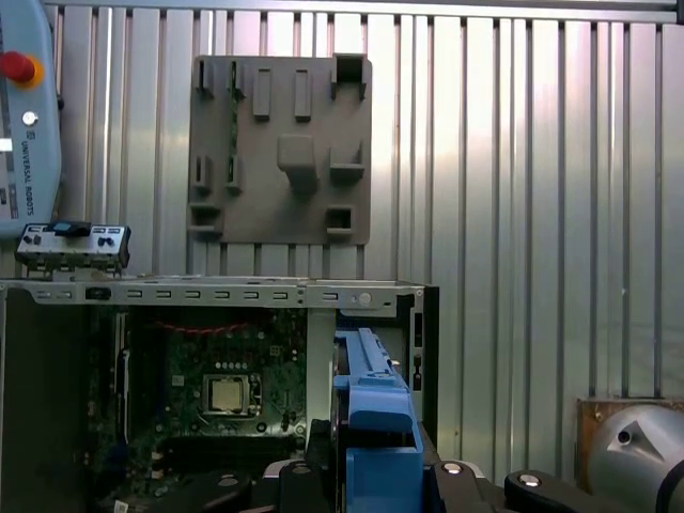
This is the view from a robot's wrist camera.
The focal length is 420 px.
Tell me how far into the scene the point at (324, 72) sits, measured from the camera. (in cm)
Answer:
~48.6 centimetres.
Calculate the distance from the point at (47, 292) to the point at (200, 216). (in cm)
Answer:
~17.5 centimetres.
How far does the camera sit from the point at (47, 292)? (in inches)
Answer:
~12.4 inches.
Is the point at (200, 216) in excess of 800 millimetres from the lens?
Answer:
No.
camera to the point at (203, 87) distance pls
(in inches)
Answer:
~18.3 inches.
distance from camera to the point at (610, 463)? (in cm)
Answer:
~45.3 centimetres.
